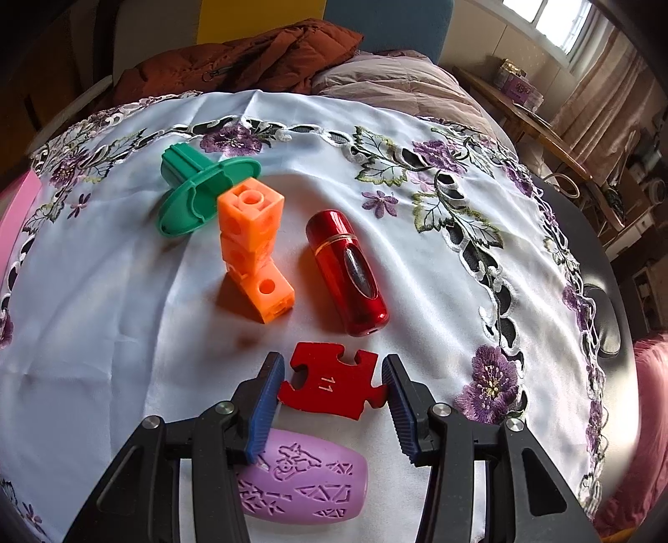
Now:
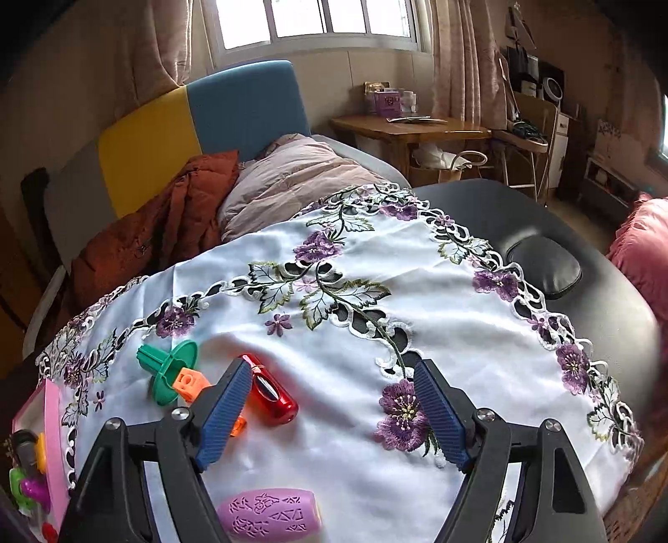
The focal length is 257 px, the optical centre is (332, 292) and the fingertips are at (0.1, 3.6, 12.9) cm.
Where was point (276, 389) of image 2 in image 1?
[370, 282]
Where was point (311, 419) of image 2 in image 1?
[395, 346]
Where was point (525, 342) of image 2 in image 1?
[580, 377]
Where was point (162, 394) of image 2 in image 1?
[176, 219]
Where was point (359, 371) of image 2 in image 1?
[461, 312]
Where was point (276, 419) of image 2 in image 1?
[355, 326]
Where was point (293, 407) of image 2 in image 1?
[384, 319]
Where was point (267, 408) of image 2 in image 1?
[348, 305]
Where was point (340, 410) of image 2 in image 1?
[431, 350]
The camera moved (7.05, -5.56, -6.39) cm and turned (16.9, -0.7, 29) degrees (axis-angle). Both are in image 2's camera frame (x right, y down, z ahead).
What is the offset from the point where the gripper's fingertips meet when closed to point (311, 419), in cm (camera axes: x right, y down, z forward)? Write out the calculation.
Match in image 1: (395, 346)
Lens distortion: small
With the camera's turn undone = (395, 346) rotated by (-16.9, 0.7, -29) degrees = (444, 386)
Shift in x = 444 - 311 = 133 px
Pixels from centre = 444 - 332 = 112 px
Depth = (focal length * move right - pixels from centre * move ahead) / shift = (257 * 7.05 - 112 * (-6.39)) / 133 = (1811.85 - (-715.68)) / 133 = 2527.53 / 133 = 19.0 cm
Right of the camera ≈ -1.7 cm
Down from the camera ≈ 10.3 cm
From the fingertips = (right, down, depth) - fingertips = (-1.7, 10.3, 19.0) - (0.1, 3.6, 12.9) = (-1.8, 6.7, 6.1) cm
Between the fingers? no
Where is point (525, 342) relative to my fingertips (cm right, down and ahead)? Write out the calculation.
Match in image 1: (580, 377)
Lens distortion: too large to triangulate
Depth ≈ 20.0 cm
Right of the camera ≈ 19.3 cm
Down from the camera ≈ 5.0 cm
From the fingertips = (right, down, depth) - fingertips = (19.3, 5.0, 20.0) - (0.1, 3.6, 12.9) = (19.2, 1.4, 7.1) cm
Between the fingers? no
